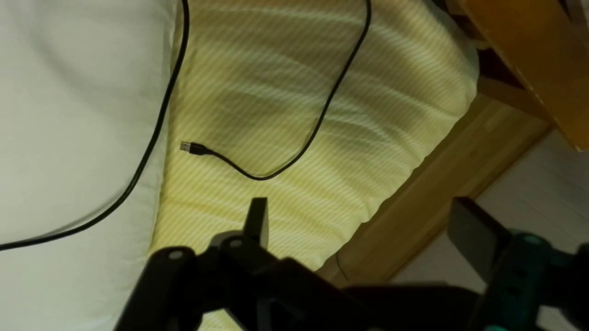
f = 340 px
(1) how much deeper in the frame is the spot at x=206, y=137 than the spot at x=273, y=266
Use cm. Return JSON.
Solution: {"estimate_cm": 31.6}
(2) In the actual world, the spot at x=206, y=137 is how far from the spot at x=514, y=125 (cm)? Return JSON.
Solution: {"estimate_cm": 146.7}
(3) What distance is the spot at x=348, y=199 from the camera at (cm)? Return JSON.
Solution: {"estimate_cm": 49.6}
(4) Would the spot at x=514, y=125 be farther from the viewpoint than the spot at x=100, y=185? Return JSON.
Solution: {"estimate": true}
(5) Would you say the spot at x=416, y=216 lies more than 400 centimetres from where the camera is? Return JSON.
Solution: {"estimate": false}
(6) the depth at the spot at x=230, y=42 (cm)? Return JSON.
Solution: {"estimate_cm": 37.0}
